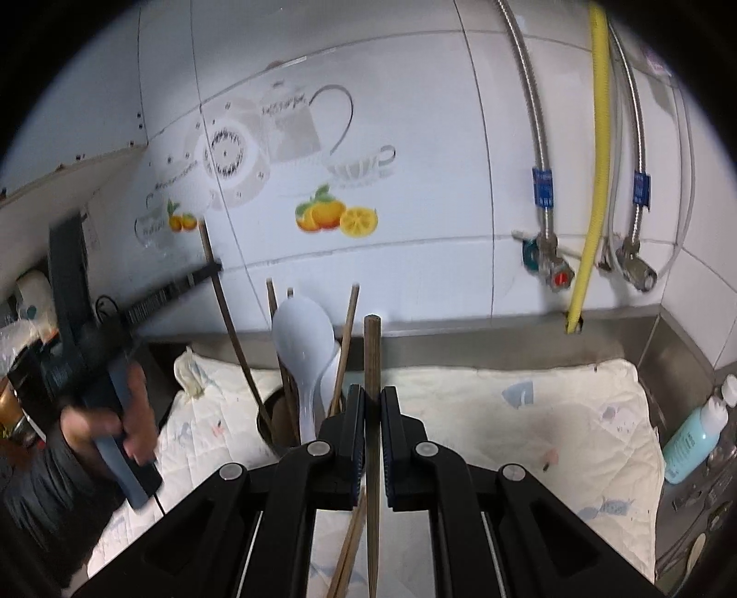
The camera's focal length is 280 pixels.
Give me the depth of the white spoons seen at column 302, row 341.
298 mm

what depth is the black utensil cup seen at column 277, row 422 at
310 mm

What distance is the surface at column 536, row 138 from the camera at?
197 mm

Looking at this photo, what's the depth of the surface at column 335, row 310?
392 mm

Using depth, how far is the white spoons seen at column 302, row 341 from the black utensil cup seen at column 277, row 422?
108 mm

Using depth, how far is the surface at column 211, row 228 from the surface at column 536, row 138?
418 mm

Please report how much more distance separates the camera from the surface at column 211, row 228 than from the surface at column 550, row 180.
131 mm

